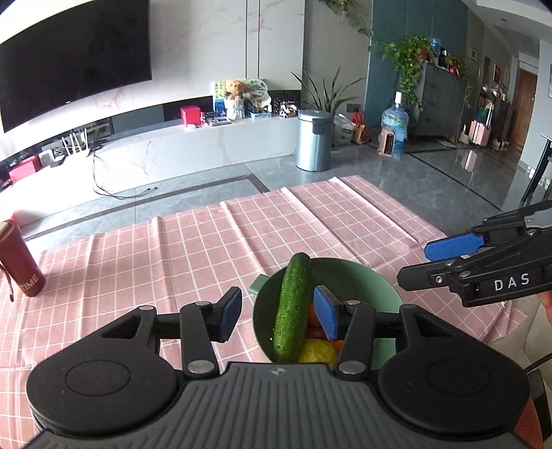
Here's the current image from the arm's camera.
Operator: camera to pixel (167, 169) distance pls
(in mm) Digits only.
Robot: 1603
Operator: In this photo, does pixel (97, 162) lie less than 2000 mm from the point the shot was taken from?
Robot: yes
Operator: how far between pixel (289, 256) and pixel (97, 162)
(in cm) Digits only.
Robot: 153.2
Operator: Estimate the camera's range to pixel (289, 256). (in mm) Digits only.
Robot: 492
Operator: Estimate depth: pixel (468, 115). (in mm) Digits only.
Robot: 2750
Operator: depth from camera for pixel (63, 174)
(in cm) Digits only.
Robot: 122.9
